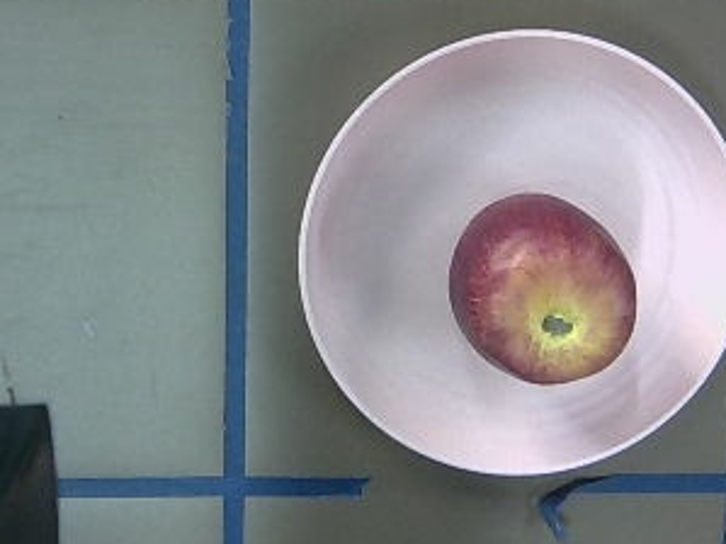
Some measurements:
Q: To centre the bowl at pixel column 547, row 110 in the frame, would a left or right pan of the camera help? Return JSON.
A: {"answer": "right"}
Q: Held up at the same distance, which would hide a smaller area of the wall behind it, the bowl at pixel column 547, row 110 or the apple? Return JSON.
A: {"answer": "the apple"}
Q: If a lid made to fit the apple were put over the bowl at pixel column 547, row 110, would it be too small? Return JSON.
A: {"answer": "yes"}
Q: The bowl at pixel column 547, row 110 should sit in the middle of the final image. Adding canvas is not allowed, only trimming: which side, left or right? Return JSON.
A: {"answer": "left"}
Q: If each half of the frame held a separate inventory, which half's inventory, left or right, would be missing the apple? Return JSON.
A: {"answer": "left"}
